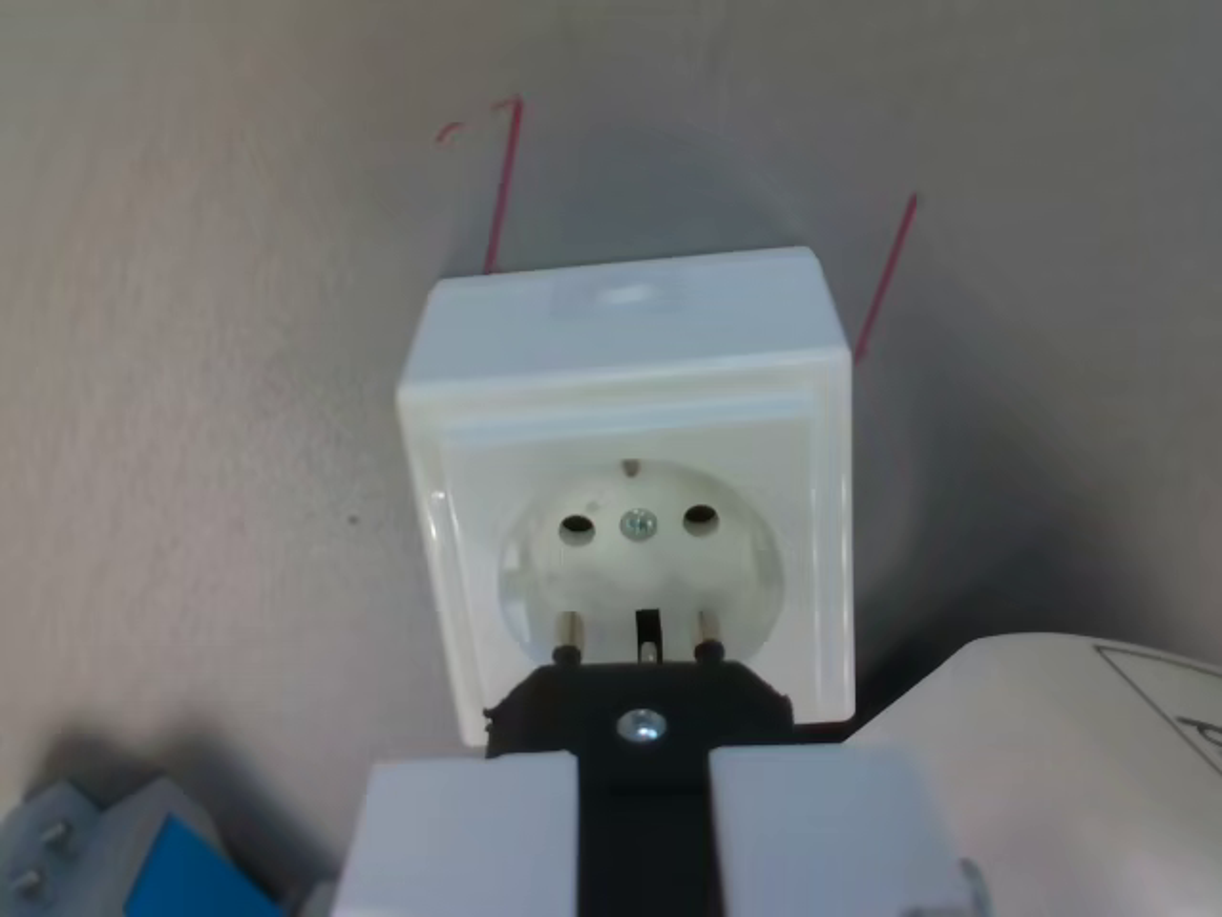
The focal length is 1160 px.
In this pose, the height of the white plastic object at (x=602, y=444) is 52 millimetres.
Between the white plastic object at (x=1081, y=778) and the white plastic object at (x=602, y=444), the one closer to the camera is the white plastic object at (x=602, y=444).
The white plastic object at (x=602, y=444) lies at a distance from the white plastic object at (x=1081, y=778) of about 129 millimetres.
